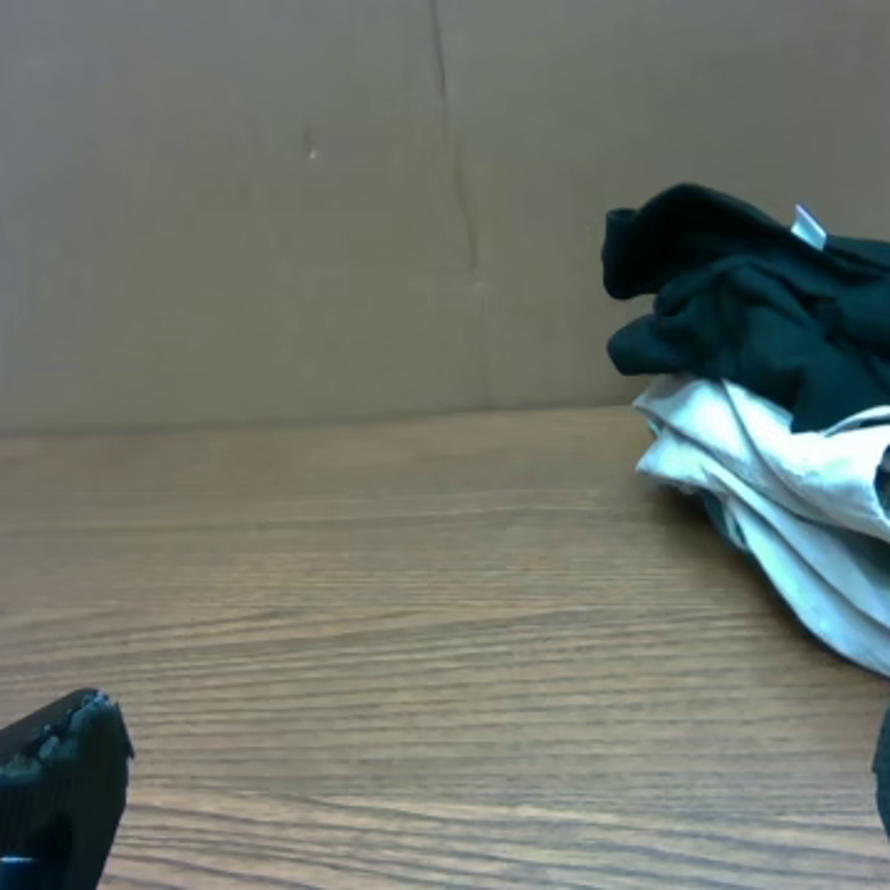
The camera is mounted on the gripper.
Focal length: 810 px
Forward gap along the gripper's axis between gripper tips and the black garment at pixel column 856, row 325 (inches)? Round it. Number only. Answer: 10
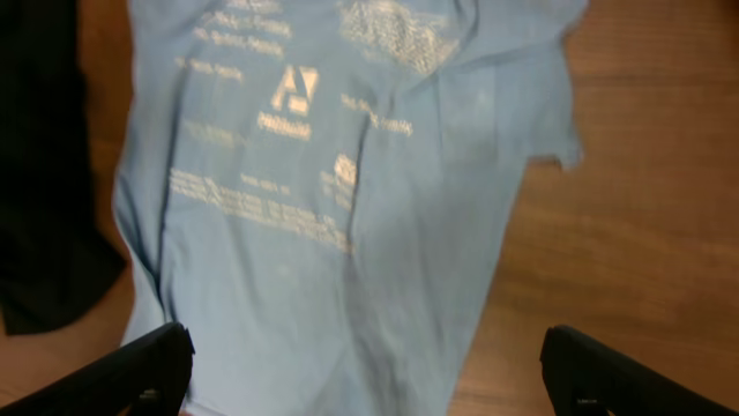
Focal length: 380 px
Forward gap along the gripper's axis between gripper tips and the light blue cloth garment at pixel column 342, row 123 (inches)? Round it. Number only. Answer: 11
